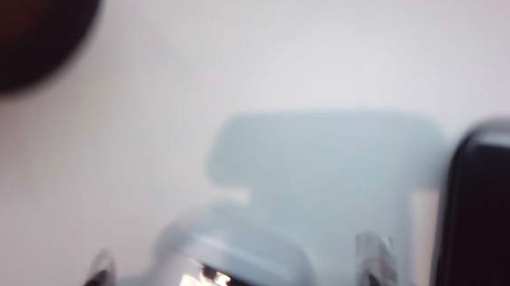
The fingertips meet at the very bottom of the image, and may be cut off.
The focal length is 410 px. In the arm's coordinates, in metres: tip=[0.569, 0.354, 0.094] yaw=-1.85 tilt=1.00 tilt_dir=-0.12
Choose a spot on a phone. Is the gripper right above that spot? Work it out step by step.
Phone: at (501, 237)
Where the gripper would land: (268, 284)
Gap right in the image ≈ 0.067 m
Gap up in the image ≈ 0.014 m
Image right, in the arm's axes = (cos(yaw), sin(yaw)) = (cos(-1.85), sin(-1.85)) = (-0.276, -0.961)
Image up, in the arm's axes = (-sin(yaw), cos(yaw)) = (0.961, -0.276)
Move = gap right × image right + gap up × image up = 0.067 × (-0.276, -0.961) + 0.014 × (0.961, -0.276) = (-0.005, -0.068) m
Goal = tip + move = (0.569, 0.354) + (-0.005, -0.068) = (0.564, 0.286) m
Length of the move = √((-0.005)² + (-0.068)²) = 0.068 m
Lined up (within 0.02 m)? 0.068 ≥ 0.02, so no
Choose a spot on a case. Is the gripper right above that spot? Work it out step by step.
Case: at (233, 272)
Where the gripper would land: (268, 284)
Gap right in the image ≈ -0.011 m
Gap up in the image ≈ 0.003 m
Image right, in the arm's axes = (cos(yaw), sin(yaw)) = (cos(-1.85), sin(-1.85)) = (-0.276, -0.961)
Image up, in the arm's axes = (-sin(yaw), cos(yaw)) = (0.961, -0.276)
Move = gap right × image right + gap up × image up = -0.011 × (-0.276, -0.961) + 0.003 × (0.961, -0.276) = (0.006, 0.010) m
Goal = tip + move = (0.569, 0.354) + (0.006, 0.010) = (0.575, 0.364) m
Length of the move = √(0.006² + 0.010²) = 0.012 m
Lined up (within 0.02 m)? 0.012 < 0.02, so yes
